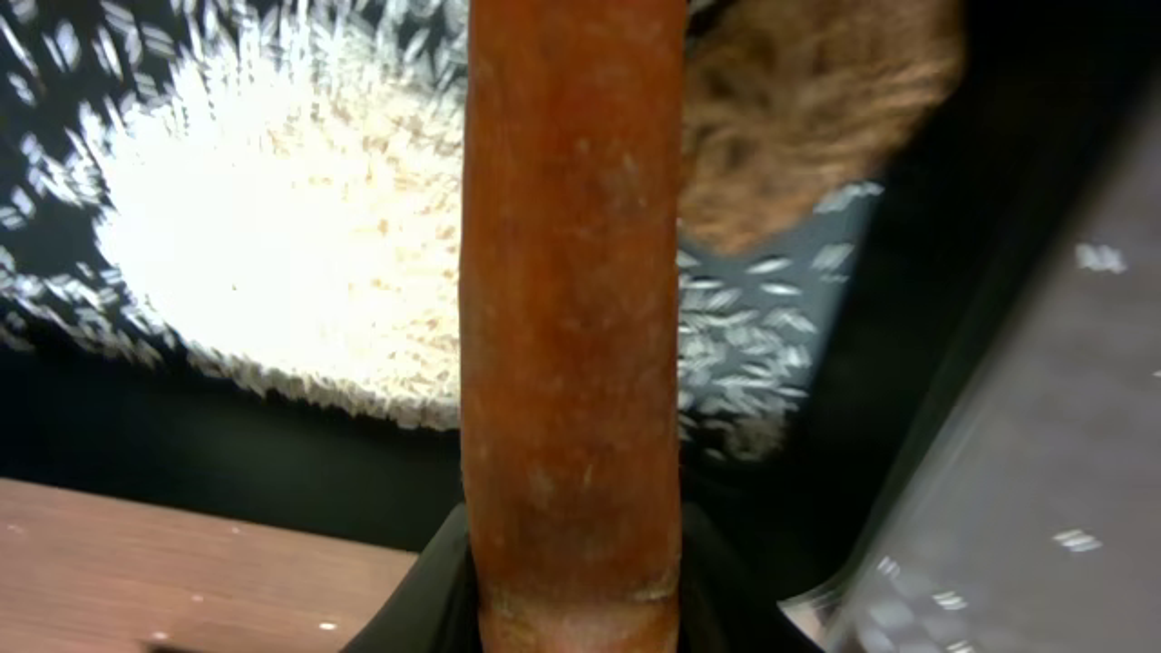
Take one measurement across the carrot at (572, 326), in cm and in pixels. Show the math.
Physical span: about 2.6 cm
Endpoints: (461, 325), (673, 327)
Span in pixels = sqrt((673 - 461)^2 + (327 - 325)^2) = 212 px
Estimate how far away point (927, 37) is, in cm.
9.3
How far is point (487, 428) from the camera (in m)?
0.07
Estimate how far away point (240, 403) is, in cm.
18.1
